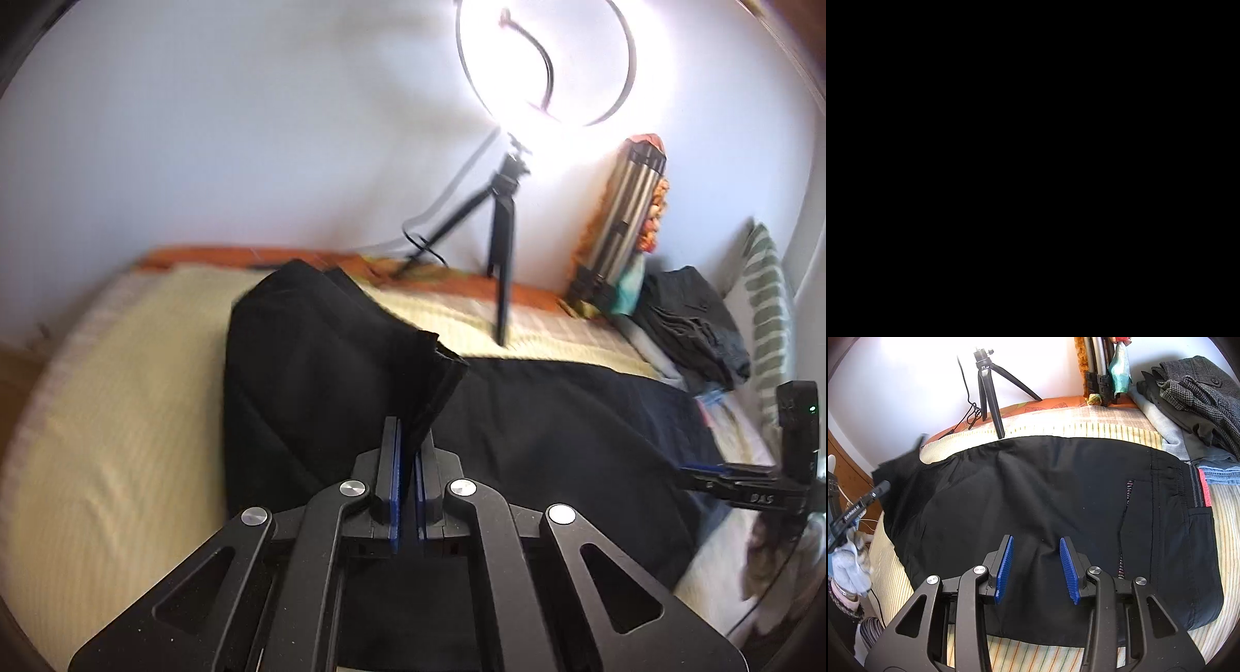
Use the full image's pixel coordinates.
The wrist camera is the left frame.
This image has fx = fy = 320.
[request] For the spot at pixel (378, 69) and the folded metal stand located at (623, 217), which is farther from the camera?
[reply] Looks like the folded metal stand located at (623, 217).
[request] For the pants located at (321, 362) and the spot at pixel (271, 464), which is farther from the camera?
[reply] Looks like the pants located at (321, 362).
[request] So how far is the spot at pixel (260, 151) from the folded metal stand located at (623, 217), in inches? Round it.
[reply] About 20 inches apart.
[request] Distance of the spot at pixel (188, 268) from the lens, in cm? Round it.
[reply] 31 centimeters.
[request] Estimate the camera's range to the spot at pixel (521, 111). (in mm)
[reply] 234 millimeters.
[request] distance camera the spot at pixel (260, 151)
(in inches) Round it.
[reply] 12 inches, roughly.
